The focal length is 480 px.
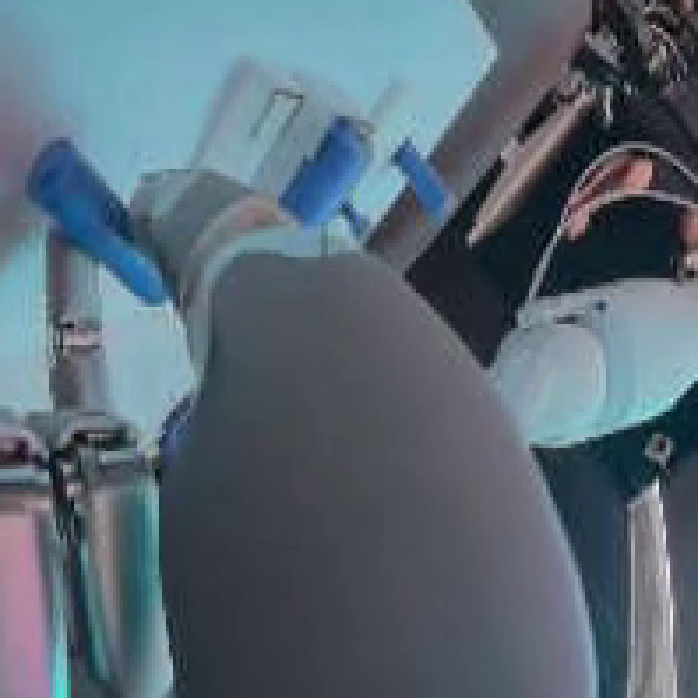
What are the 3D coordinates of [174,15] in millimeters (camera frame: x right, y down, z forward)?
(-42, -73, 110)

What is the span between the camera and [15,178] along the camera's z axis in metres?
0.100

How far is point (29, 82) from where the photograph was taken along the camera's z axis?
8.6 cm

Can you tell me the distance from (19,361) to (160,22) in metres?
0.114

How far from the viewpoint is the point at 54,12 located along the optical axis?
0.264 ft

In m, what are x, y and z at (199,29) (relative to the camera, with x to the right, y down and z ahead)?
(-0.038, -0.074, 0.121)

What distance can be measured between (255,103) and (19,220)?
0.292 ft

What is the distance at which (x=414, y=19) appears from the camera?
21.8cm

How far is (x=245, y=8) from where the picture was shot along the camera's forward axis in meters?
0.129

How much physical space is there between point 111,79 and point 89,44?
0.50 inches

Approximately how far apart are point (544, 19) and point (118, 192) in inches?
17.64

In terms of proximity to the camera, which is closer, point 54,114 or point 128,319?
point 54,114

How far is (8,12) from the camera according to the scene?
0.071m

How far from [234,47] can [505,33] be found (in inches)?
11.77

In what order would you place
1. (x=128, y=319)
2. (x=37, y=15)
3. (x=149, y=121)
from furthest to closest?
1. (x=128, y=319)
2. (x=149, y=121)
3. (x=37, y=15)

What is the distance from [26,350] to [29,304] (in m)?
0.022

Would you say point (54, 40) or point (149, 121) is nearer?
point (54, 40)

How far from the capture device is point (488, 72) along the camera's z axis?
381 mm

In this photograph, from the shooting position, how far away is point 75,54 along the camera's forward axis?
93mm

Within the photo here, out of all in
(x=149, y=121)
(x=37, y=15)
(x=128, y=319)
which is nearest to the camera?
(x=37, y=15)

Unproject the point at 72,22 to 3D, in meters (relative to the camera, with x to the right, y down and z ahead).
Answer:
(-0.058, -0.062, 0.086)

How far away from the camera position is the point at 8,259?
115 mm
